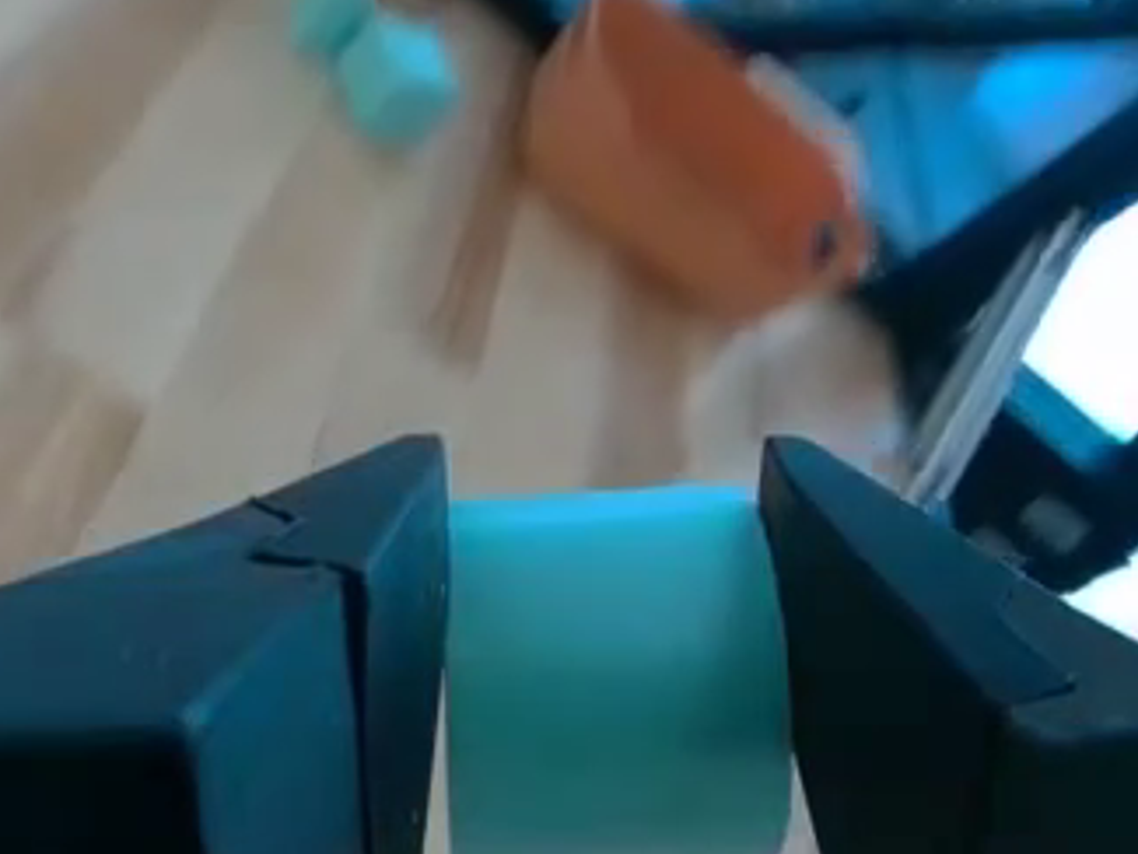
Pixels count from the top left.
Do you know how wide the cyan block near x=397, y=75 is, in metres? about 0.043 metres
